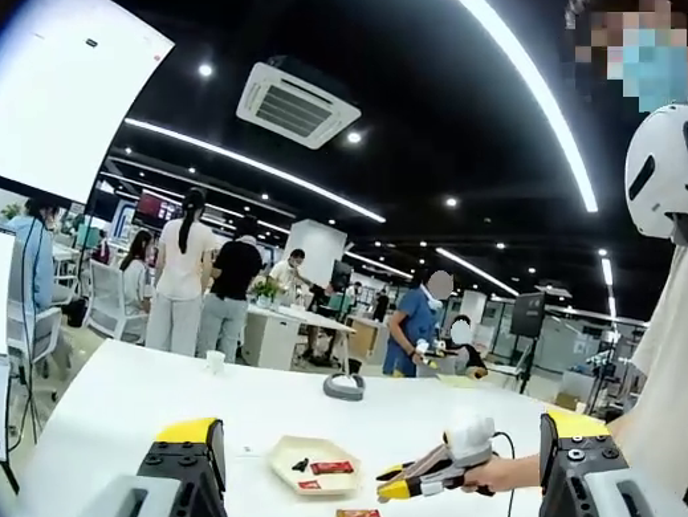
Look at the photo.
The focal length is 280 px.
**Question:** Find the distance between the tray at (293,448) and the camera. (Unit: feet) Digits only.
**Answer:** 1.8

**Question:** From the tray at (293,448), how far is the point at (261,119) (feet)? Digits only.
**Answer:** 8.6

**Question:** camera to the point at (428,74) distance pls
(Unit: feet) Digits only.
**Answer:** 5.6

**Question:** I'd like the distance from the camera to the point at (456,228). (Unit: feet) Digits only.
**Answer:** 14.4

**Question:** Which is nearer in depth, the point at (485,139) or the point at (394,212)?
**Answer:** point at (485,139)

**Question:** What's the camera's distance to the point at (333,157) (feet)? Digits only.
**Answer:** 11.2

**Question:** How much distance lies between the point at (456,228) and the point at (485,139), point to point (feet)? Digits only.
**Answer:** 7.7

